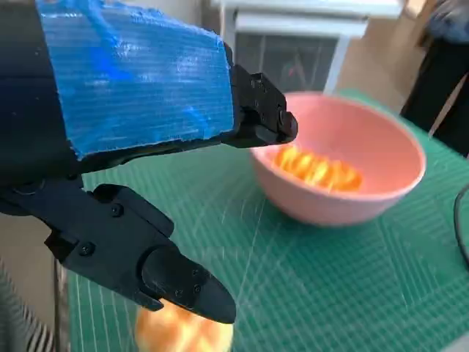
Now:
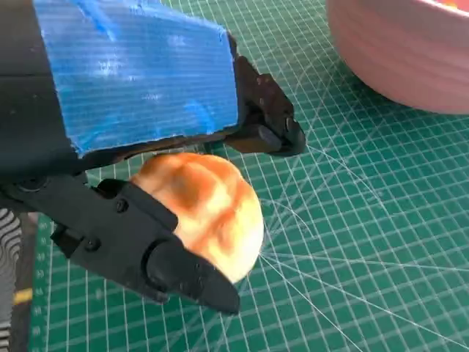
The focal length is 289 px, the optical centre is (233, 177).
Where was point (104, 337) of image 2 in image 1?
out of view
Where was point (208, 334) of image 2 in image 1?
out of view
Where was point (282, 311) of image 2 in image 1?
out of view
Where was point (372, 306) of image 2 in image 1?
out of view
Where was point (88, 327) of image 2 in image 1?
out of view
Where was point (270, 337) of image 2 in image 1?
out of view
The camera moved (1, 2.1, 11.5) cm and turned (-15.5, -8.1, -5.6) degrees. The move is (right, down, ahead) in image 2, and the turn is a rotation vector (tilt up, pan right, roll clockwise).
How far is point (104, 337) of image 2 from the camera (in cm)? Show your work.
In image 1: out of view, so can't triangulate
Depth ≈ 14.0 cm
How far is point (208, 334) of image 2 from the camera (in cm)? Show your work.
In image 1: out of view, so can't triangulate
Depth ≈ 14.1 cm
